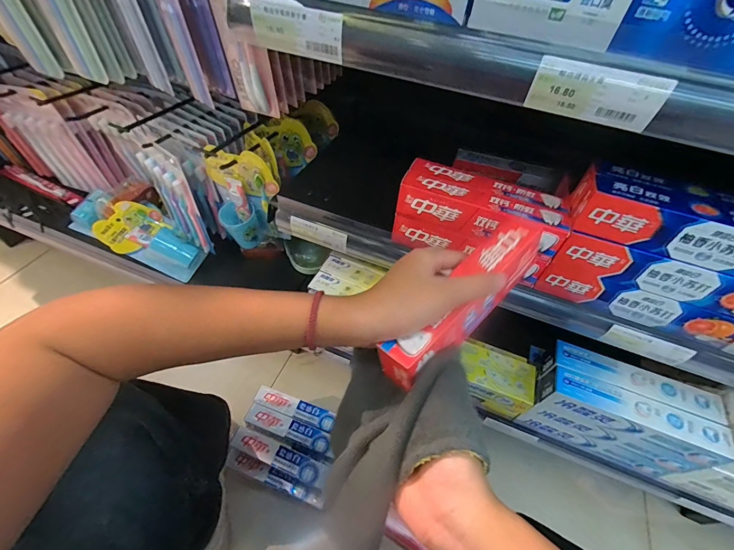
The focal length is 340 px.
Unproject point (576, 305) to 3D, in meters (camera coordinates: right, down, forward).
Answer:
(0.264, 0.038, 0.423)

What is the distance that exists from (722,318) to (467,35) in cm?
39.3

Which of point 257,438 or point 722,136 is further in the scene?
point 257,438

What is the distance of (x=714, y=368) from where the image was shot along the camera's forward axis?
1.298 feet

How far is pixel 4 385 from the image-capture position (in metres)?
0.190

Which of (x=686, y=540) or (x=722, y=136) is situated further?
(x=686, y=540)

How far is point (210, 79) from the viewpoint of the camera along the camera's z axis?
50.1 centimetres

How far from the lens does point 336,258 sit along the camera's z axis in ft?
1.903

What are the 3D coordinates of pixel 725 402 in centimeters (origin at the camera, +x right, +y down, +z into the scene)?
(50.7, 18.1, 47.5)

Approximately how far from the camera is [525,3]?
0.244m

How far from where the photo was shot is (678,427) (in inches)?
17.63

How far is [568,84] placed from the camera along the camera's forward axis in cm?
25.7

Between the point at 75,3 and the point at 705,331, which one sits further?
the point at 75,3

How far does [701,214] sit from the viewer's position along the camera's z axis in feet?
1.013

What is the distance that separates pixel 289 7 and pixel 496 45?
0.179 metres

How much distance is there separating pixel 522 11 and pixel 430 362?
0.268 m

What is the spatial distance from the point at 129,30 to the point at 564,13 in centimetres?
56.1

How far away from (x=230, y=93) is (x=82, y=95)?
344mm

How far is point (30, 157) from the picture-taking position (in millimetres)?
865

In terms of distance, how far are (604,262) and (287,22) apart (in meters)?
0.398

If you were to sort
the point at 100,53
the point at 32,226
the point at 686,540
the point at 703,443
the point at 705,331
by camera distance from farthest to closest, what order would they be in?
the point at 32,226 → the point at 686,540 → the point at 100,53 → the point at 703,443 → the point at 705,331

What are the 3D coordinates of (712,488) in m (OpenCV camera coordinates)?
(0.518, 0.320, 0.503)

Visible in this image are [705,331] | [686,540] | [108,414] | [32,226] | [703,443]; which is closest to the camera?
[108,414]
